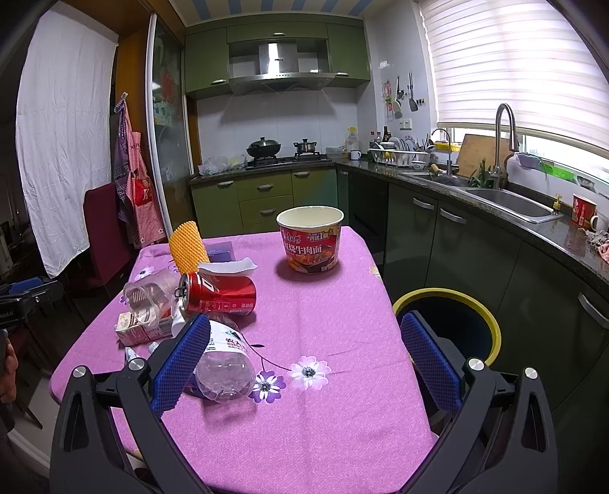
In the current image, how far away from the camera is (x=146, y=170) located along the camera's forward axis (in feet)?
3.896

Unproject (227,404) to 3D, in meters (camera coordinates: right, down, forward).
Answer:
(-0.087, 0.180, 0.219)

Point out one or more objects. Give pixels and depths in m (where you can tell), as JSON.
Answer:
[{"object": "yellow-rimmed bin", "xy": [449, 323], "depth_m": 0.431}, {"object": "red noodle bowl", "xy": [310, 239], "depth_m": 0.427}, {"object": "clear bottle", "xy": [225, 361]}]

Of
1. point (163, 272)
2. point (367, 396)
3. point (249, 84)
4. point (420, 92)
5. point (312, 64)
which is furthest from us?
point (312, 64)

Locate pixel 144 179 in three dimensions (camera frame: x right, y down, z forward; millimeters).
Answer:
(-1009, -454, 1196)

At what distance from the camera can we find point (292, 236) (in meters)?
0.436

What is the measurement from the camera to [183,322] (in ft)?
0.952

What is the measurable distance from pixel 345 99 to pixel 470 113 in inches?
60.26

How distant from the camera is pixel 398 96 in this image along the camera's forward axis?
158.0 cm

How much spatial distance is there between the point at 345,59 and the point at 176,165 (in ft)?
5.886

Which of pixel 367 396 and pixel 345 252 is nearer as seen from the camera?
pixel 367 396

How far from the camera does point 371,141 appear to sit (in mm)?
2065

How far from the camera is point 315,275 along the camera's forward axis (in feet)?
1.512

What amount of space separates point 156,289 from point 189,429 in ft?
0.783

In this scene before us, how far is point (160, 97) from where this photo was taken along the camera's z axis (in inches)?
45.35

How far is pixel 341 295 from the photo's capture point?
0.397 m

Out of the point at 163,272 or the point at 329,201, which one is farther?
the point at 329,201

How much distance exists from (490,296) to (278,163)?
1866 millimetres
